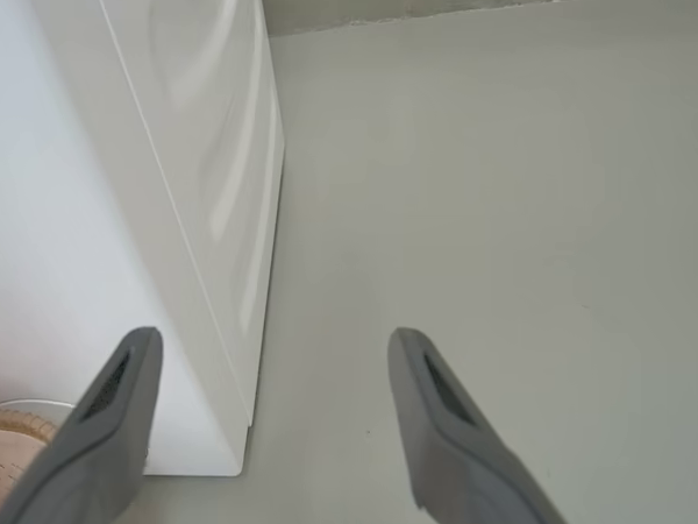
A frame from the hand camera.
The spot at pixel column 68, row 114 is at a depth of 7.7 inches.
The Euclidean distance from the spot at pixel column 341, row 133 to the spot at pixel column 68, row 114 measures 23.7 inches.
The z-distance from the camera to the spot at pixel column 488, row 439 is 3.4 inches.
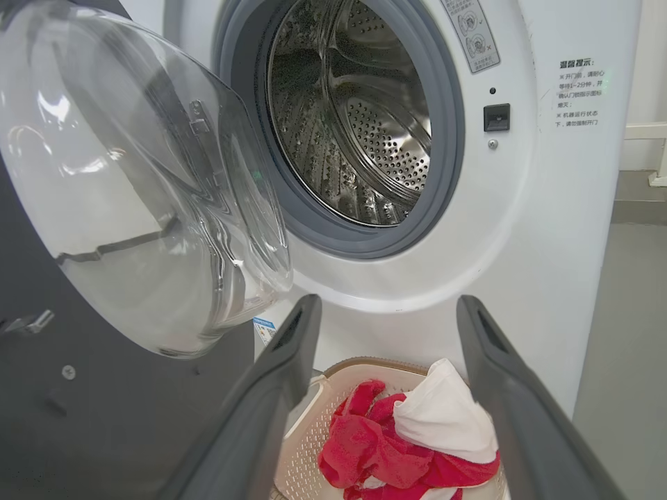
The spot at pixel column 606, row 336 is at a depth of 23.9 inches.
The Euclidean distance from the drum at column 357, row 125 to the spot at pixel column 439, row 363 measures 23.8 inches.
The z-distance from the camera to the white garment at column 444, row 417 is 16.2 inches.
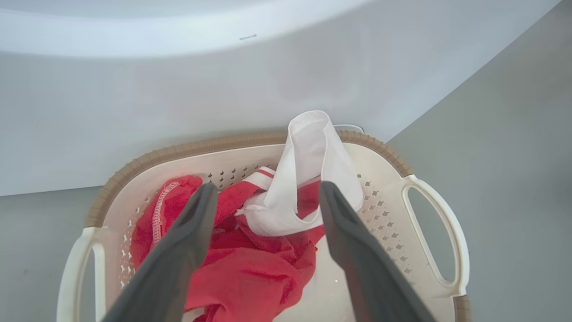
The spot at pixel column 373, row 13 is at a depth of 6.4 inches.
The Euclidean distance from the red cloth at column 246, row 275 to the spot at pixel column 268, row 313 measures 1.2 inches.
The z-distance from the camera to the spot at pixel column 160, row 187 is 9.0 inches.
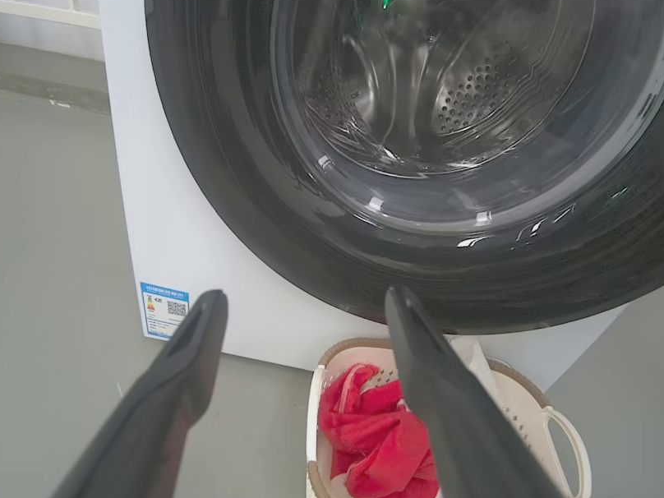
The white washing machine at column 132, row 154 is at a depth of 16.8 inches.
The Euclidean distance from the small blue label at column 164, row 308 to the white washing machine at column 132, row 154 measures 9.6 inches.
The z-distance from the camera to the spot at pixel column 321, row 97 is 15.9 inches.
